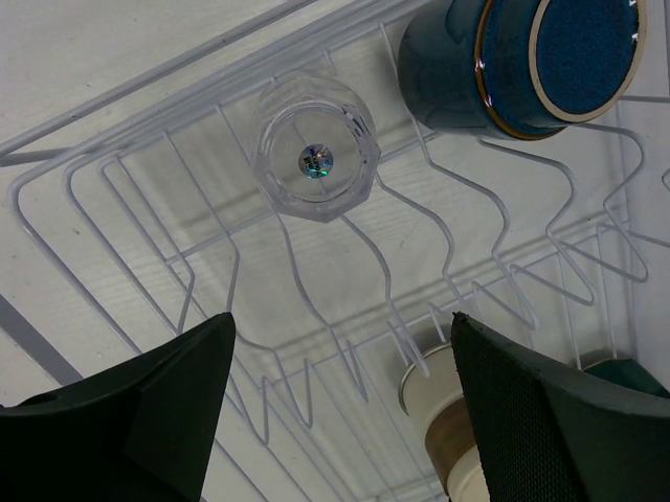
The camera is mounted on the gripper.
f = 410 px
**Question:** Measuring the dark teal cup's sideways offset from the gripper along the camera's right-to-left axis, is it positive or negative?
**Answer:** negative

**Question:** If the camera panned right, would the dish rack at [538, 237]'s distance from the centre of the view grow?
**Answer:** no

